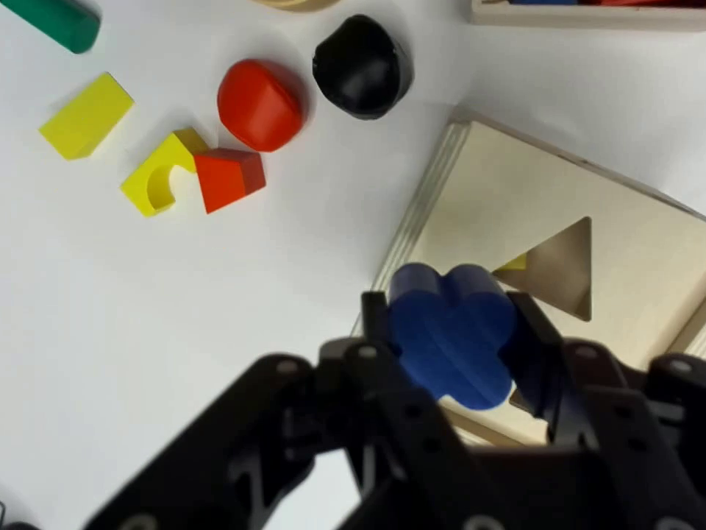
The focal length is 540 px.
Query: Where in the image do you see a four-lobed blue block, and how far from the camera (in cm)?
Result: (451, 346), 16 centimeters
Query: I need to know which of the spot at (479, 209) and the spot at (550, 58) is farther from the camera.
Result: The spot at (550, 58).
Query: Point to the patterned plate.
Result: I don't see the patterned plate anywhere in the frame.
